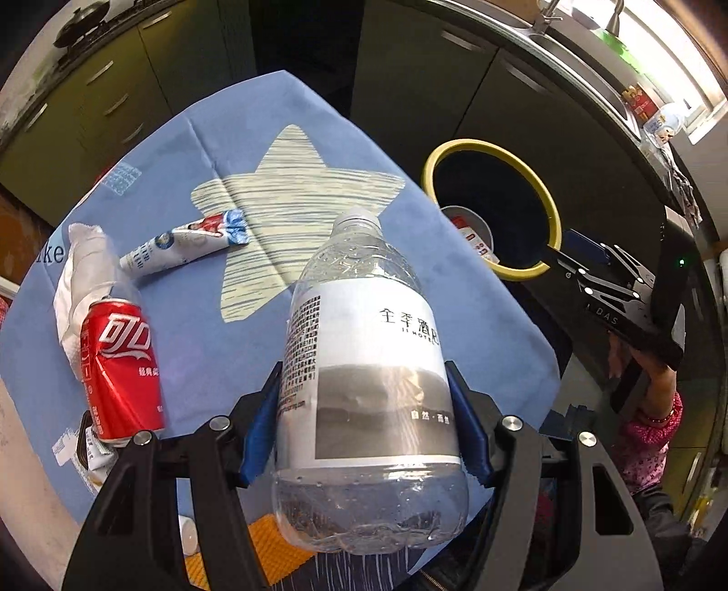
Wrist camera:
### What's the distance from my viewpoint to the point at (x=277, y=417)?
3.5 inches

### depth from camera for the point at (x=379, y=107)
30.5 inches

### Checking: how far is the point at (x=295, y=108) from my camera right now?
10.5 inches

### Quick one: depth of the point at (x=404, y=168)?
37.7 inches

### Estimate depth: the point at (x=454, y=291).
9.6 inches

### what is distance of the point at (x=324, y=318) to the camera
3.7 inches

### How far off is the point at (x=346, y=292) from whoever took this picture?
3.8 inches

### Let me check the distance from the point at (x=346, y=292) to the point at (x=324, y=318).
0.5 inches

